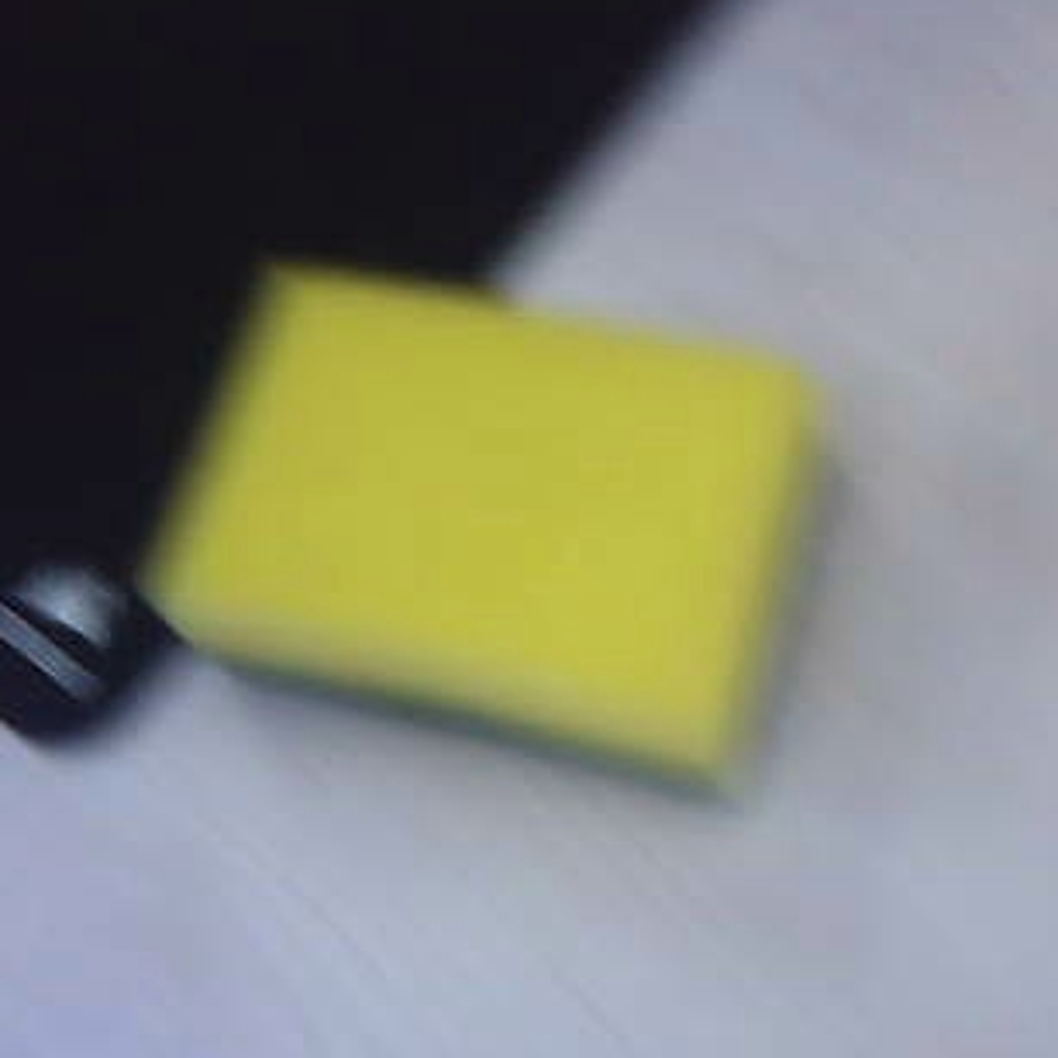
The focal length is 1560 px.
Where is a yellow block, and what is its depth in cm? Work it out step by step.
Pixel: (501, 518)
Endpoints: (205, 431), (791, 586)
Apparent span = sqrt((791 - 205)^2 + (586 - 431)^2) = 606 px
Actual span ≈ 10.7 cm
Depth = focal length * actual span / apparent span = 1560 * 10.7 / 606 = 27.5 cm
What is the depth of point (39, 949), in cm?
27.6
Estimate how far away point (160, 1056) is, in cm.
26.3
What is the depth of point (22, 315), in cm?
33.9
